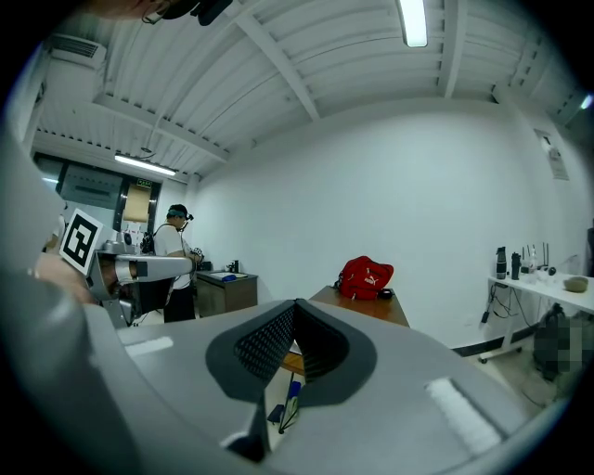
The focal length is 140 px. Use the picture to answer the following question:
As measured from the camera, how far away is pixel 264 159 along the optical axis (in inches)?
71.72

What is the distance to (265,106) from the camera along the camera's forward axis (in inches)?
55.94

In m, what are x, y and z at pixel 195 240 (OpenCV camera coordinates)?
(-2.228, 0.134, 2.654)

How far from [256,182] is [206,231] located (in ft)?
4.823

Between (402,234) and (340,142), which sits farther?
(340,142)

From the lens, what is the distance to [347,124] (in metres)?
1.291

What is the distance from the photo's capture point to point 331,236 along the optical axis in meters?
1.291

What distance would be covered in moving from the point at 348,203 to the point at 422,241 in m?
0.717

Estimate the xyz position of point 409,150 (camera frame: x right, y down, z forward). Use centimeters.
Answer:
(103.4, -77.9, 98.6)

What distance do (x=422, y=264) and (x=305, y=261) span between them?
3.435ft

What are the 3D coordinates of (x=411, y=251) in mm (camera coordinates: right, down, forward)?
(916, 140, 954)

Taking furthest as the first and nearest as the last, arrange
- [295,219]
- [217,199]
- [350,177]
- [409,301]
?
[217,199], [295,219], [350,177], [409,301]

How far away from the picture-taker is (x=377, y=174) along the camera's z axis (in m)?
1.130

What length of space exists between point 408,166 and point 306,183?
1013 mm

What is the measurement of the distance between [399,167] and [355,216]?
0.622 metres

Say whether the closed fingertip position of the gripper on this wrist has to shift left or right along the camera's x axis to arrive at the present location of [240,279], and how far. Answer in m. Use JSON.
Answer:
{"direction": "left", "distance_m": 0.635}

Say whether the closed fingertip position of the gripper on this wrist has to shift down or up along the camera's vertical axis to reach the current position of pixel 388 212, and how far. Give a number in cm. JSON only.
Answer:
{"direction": "up", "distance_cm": 23.7}

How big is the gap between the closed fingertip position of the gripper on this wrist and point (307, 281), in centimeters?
132.7

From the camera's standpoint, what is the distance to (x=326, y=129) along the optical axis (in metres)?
1.412

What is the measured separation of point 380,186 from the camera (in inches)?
43.69

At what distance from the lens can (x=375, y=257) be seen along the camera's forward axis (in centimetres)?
109.2

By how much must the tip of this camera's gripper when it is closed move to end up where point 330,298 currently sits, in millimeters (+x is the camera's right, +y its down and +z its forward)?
(242, 407, 843)

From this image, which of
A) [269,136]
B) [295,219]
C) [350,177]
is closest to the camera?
[350,177]

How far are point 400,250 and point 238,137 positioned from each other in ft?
8.855

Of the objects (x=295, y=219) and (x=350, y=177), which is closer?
(x=350, y=177)

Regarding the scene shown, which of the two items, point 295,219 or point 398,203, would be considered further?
point 295,219

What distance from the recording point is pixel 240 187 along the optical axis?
200.4cm
